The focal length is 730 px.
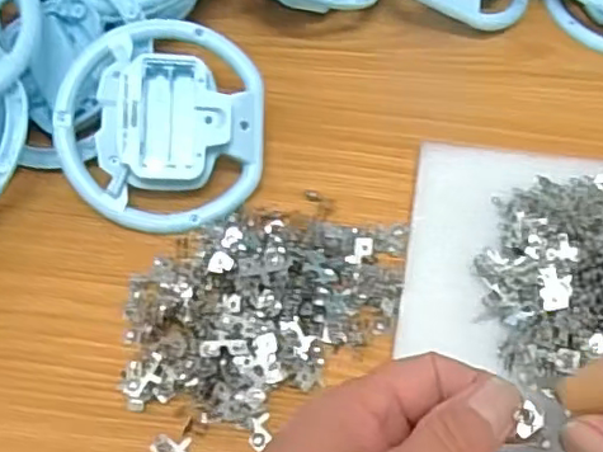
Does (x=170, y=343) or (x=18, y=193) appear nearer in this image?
(x=170, y=343)

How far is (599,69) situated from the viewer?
423 mm

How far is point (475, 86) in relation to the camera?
1.371 feet

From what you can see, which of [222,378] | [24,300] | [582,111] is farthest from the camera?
[582,111]

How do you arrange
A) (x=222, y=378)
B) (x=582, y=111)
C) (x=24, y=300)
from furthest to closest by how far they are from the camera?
(x=582, y=111), (x=24, y=300), (x=222, y=378)

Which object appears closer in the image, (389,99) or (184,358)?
(184,358)

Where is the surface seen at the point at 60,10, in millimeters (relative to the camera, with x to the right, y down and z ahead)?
(-127, -114, 397)

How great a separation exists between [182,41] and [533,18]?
0.215 metres

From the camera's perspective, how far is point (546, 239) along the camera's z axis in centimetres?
33.1

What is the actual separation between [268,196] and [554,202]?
0.464ft

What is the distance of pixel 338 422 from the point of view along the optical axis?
9.14 inches

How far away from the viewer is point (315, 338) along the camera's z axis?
328 mm

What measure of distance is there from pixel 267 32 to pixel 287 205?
0.420ft

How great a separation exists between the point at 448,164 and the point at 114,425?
0.666 feet

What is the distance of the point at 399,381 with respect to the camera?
0.843ft

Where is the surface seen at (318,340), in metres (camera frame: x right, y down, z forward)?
(0.008, 0.052, 0.330)

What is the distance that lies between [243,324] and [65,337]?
0.272ft

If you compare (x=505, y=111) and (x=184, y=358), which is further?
(x=505, y=111)

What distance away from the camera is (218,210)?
1.194 ft

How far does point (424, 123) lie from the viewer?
0.404m

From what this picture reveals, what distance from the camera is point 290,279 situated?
0.338 m

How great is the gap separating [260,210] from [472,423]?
0.167 m

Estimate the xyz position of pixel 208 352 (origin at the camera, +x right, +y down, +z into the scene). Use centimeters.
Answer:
(-3.9, 5.4, 31.3)
